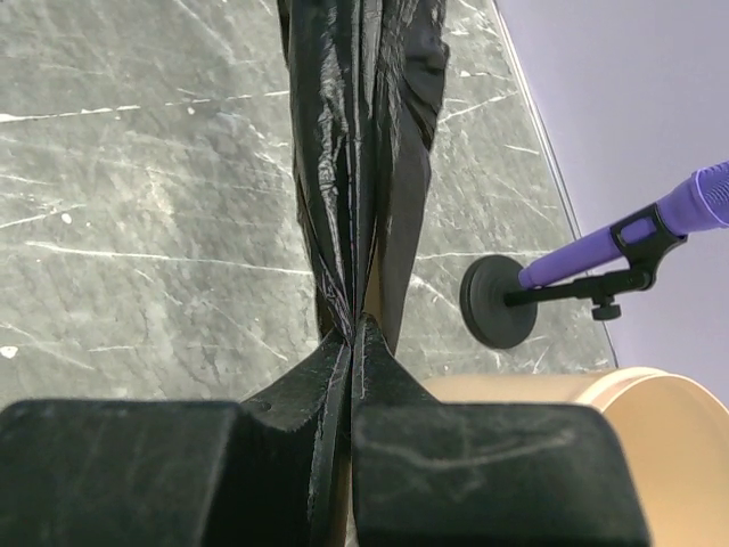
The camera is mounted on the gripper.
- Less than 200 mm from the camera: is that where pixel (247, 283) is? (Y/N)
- N
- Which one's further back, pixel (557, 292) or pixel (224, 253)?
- Probably pixel (557, 292).
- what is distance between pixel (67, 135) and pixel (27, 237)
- About 90 mm.
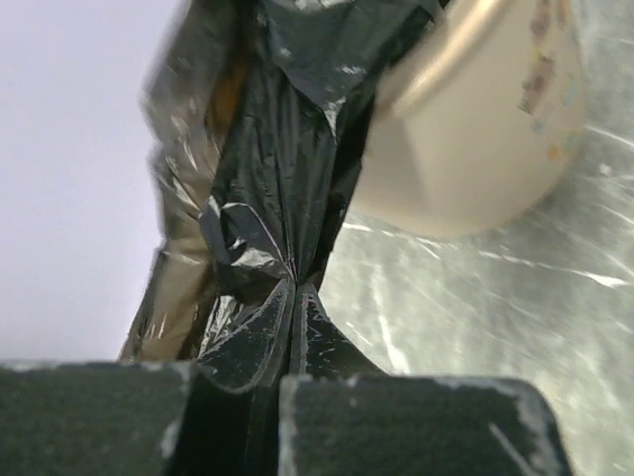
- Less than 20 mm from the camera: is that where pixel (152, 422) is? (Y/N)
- N
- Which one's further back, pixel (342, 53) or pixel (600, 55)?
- Probably pixel (600, 55).
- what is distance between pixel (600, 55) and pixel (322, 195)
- About 342 mm.
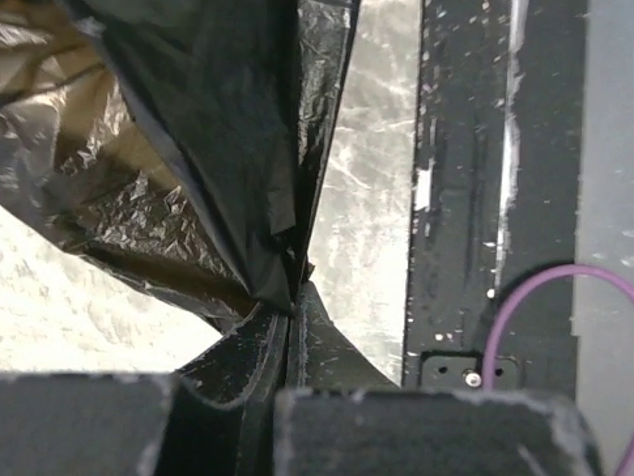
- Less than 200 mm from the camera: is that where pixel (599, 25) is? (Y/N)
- N
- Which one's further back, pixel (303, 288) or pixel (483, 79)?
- Probably pixel (483, 79).
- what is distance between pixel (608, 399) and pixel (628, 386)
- About 17 mm.
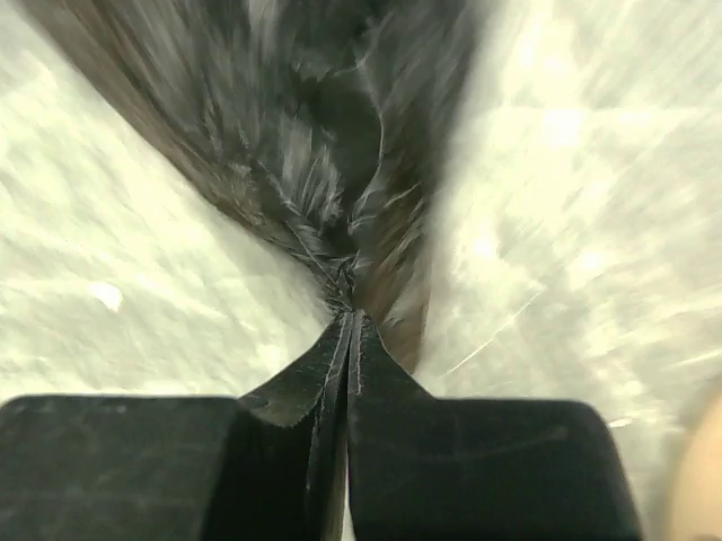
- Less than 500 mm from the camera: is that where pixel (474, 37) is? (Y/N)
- Y
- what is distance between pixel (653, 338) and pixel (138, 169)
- About 267 mm.
